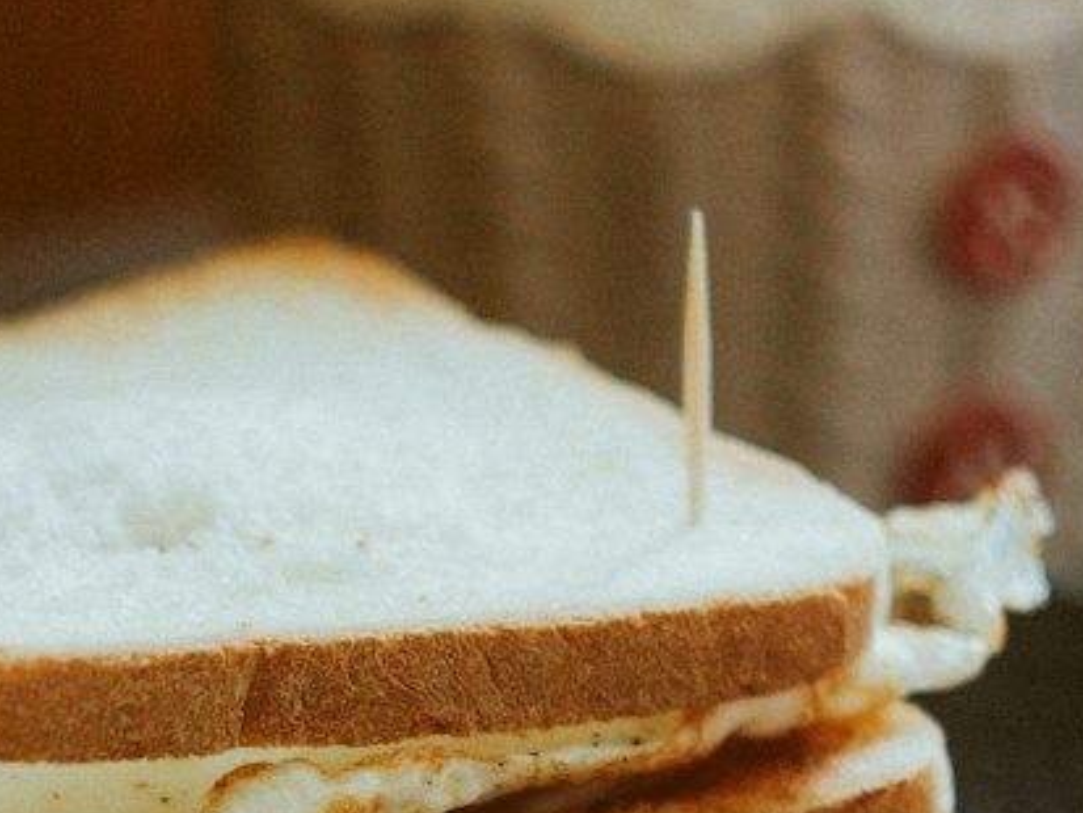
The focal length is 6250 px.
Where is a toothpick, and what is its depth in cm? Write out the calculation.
Location: (696, 363)
Edges: (696, 205), (698, 528)
Size in pixels = sqrt((698 - 696)^2 + (528 - 205)^2) = 323 px
Physical size ≈ 2.5 cm
Depth = focal length * physical size / size in pixels = 6250 * 2.5 / 323 = 48.4 cm
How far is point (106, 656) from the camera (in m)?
0.455
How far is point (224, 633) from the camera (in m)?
0.457
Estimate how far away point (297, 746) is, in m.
0.464
